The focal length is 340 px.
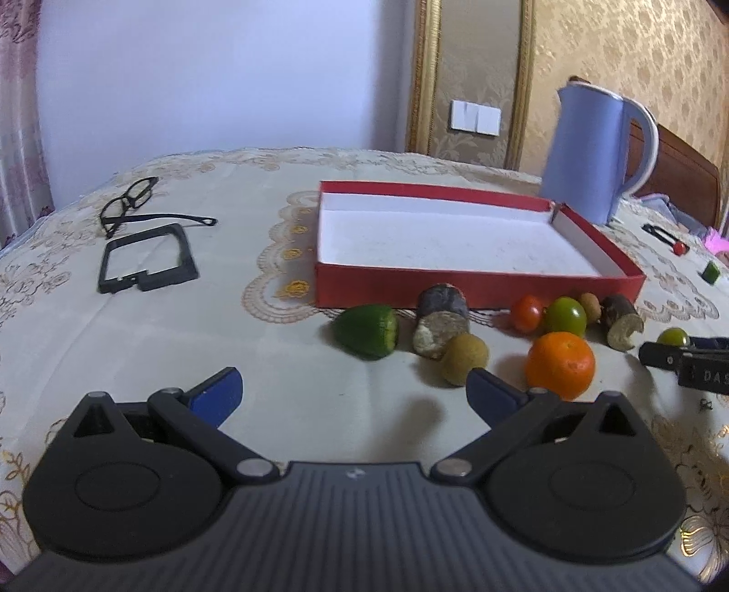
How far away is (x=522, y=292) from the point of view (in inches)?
8.71

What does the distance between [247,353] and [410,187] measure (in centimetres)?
26.3

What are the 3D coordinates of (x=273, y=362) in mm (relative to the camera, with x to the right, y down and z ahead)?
(-45, 42, 180)

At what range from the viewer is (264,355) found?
0.185 metres

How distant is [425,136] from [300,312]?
0.818 meters

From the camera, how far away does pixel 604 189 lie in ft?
1.373

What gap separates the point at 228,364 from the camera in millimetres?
177

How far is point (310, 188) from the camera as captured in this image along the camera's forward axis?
44.5cm

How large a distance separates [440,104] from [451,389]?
895 mm

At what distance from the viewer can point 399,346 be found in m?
0.199

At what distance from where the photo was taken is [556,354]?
6.14 inches

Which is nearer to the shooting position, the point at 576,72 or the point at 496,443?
the point at 496,443

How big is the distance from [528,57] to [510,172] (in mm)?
499

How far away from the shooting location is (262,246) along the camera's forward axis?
11.66 inches

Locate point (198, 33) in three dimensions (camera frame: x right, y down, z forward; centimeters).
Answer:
(-43.7, -71.0, 67.5)

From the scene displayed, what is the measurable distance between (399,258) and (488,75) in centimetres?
86.7

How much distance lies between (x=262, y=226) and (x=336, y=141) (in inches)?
27.52

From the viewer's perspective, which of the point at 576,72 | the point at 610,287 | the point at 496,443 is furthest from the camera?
the point at 576,72

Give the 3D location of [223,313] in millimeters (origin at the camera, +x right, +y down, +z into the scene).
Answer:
(-87, 17, 215)

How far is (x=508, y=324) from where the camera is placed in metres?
0.221

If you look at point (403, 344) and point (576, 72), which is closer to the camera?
point (403, 344)

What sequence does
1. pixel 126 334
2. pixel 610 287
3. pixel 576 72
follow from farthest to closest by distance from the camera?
pixel 576 72 > pixel 610 287 > pixel 126 334
